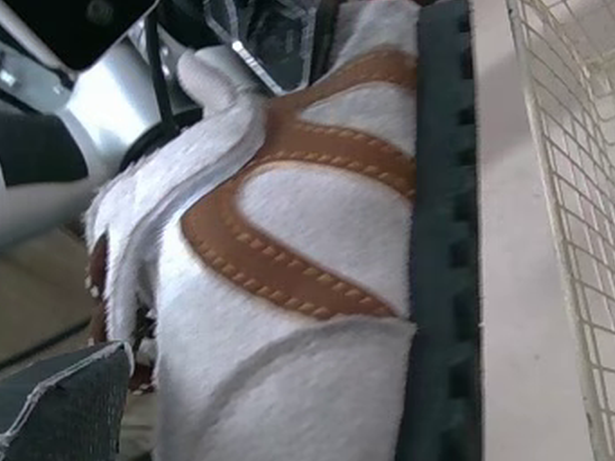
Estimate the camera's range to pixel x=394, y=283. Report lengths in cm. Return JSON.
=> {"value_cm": 10.5}
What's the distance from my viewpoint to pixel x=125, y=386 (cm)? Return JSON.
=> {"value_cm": 9.9}
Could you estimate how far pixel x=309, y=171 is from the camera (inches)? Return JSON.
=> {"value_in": 4.7}
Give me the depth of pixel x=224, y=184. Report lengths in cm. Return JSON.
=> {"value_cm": 12.5}
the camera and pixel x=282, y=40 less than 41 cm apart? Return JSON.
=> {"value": true}
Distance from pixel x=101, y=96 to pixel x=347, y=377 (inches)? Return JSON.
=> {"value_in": 11.9}
